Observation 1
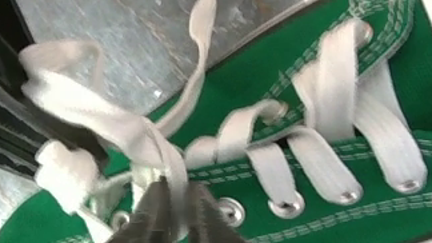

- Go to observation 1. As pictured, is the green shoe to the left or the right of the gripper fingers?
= right
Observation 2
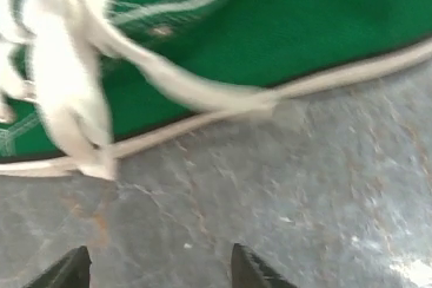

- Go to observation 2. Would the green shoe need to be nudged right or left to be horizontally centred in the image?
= right
